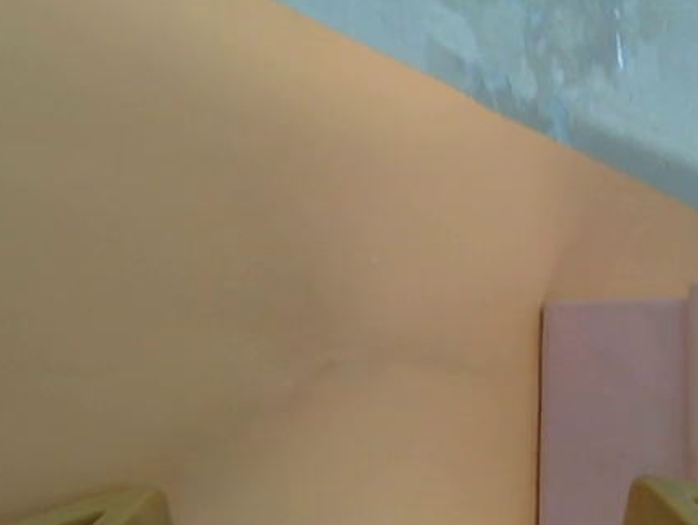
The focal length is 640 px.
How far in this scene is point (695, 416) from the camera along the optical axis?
0.117m

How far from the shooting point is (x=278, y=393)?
11.2cm

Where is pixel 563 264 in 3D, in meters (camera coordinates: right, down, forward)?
(0.054, 0.000, 0.158)

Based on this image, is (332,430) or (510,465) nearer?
(332,430)

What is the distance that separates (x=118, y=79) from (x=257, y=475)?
68 mm

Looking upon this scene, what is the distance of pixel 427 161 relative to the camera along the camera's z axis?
0.443 feet

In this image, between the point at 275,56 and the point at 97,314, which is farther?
the point at 275,56

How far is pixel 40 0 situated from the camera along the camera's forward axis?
0.095m

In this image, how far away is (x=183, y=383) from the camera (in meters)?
0.103

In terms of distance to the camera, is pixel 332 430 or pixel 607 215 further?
pixel 607 215

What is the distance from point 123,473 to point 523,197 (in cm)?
10.5

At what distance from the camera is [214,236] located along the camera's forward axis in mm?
107

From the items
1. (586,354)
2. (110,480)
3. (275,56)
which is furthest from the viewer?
(586,354)

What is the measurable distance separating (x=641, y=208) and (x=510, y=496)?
0.093 metres

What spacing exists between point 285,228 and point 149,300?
27 millimetres

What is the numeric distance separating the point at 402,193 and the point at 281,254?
0.031 meters

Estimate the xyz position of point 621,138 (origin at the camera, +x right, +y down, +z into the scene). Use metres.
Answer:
(0.078, -0.036, 0.178)

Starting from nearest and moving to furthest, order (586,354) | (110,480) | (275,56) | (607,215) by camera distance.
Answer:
(110,480)
(275,56)
(586,354)
(607,215)

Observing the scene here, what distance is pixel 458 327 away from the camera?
0.137m

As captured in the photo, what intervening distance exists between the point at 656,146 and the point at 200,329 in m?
0.151

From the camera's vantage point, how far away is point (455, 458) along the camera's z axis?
0.439ft

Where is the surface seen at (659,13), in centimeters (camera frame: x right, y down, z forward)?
(9.7, -7.8, 19.5)

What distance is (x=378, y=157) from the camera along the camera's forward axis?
0.419 feet
